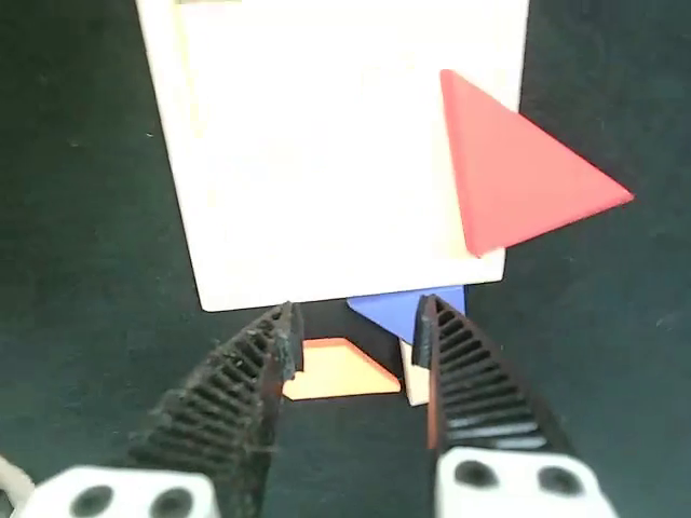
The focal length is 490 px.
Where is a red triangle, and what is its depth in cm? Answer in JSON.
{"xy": [519, 182], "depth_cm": 19.0}
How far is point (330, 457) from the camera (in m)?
0.242
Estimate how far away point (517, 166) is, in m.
0.188
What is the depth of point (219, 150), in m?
0.175
